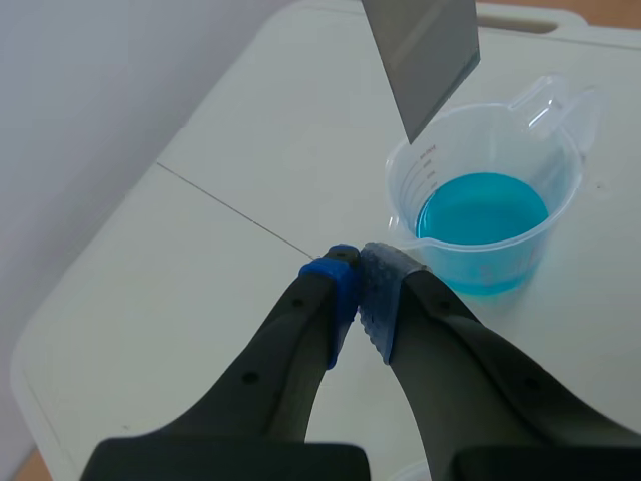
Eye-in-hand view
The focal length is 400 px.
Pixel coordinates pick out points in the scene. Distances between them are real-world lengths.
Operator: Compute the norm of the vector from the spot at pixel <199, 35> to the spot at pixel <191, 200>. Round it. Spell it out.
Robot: Thirty-two centimetres
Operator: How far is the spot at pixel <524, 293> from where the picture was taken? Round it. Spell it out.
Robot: Twenty-four centimetres
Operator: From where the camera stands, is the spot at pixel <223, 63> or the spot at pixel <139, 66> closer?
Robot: The spot at pixel <139, 66>
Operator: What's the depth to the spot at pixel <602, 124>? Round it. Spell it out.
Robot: Twenty-seven centimetres
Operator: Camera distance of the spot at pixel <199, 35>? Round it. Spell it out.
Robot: Fifty-seven centimetres
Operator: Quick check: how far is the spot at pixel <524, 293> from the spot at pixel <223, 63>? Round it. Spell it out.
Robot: Fifty-six centimetres
